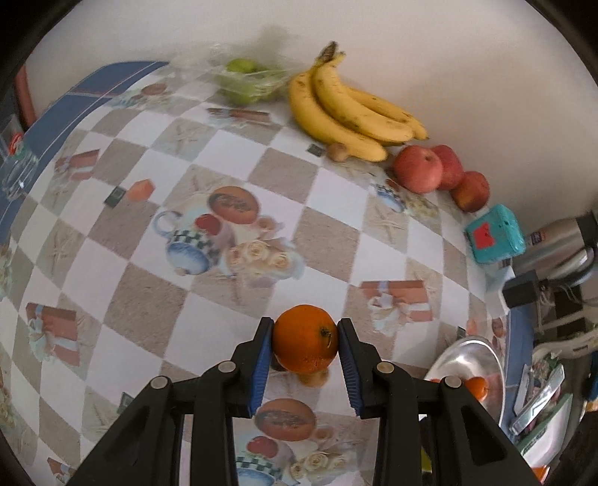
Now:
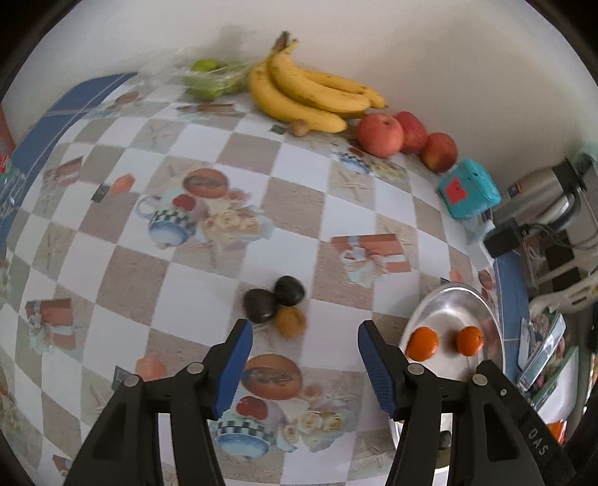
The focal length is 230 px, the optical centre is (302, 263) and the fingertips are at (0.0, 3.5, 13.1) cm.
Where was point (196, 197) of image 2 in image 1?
[222, 220]
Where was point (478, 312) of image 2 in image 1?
[488, 364]
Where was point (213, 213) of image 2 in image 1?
[239, 242]
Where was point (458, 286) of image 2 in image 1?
[474, 339]
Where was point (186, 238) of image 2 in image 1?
[208, 267]
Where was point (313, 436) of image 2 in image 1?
[317, 473]
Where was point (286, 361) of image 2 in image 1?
[302, 406]
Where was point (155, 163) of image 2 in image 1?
[179, 171]
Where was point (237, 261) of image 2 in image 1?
[263, 300]
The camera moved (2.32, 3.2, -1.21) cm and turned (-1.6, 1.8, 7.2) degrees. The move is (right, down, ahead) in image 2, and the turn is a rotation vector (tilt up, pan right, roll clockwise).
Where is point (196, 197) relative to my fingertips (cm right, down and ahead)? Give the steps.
Match in image 1: (222, 220)
Lens distortion: too large to triangulate
Depth ≈ 21.0 cm
Right of the camera ≈ -10.8 cm
Down from the camera ≈ -6.7 cm
Offset = (right, down, depth) - fingertips = (-10.8, -6.7, 21.0) - (0.0, 3.5, 13.1) = (-10.8, -10.2, 7.9) cm
Between the fingers? no
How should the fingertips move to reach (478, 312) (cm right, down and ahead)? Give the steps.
Match in image 1: (488, 364)
Lens distortion: too large to triangulate
Depth ≈ 24.3 cm
Right of the camera ≈ 24.2 cm
Down from the camera ≈ 6.8 cm
Offset = (right, down, depth) - fingertips = (24.2, 6.8, 24.3) - (0.0, 3.5, 13.1) = (24.2, 3.3, 11.2) cm
Between the fingers? no
